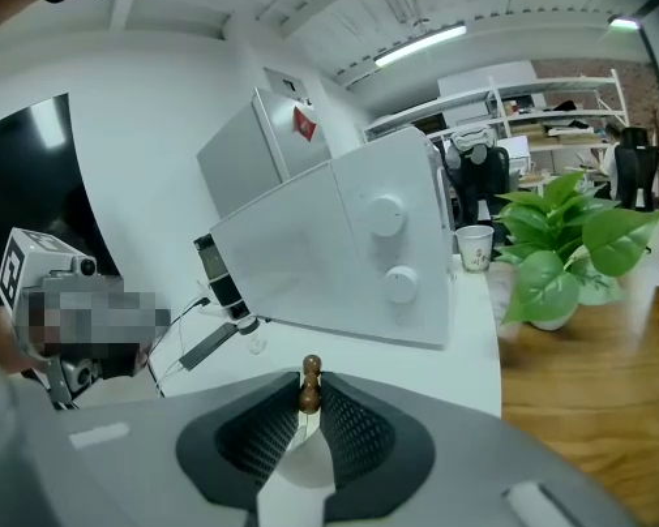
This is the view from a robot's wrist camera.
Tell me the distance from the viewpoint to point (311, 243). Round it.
27 centimeters
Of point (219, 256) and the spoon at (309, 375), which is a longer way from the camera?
Point (219, 256)
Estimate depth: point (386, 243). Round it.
21 centimeters
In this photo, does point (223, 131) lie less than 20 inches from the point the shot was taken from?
No
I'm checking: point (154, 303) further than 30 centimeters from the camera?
Yes
